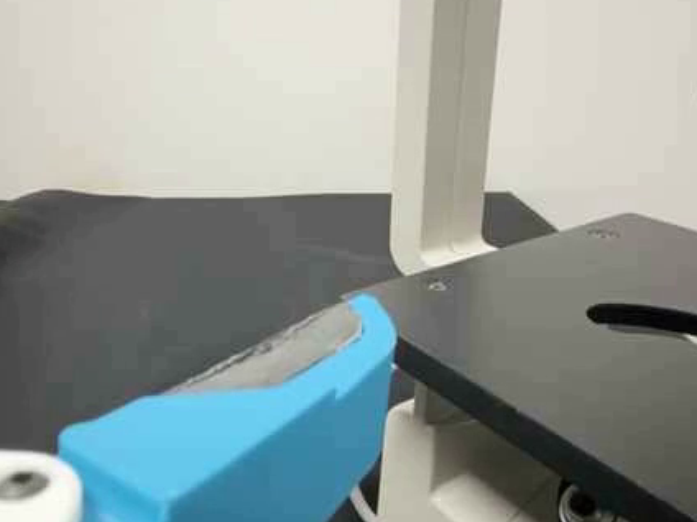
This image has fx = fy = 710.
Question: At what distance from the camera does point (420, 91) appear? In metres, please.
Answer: 0.325m

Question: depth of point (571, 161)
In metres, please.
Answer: 1.091m

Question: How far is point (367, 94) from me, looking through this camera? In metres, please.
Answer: 1.085m

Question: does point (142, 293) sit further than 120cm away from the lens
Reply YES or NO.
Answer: NO

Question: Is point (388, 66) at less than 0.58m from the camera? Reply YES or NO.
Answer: NO

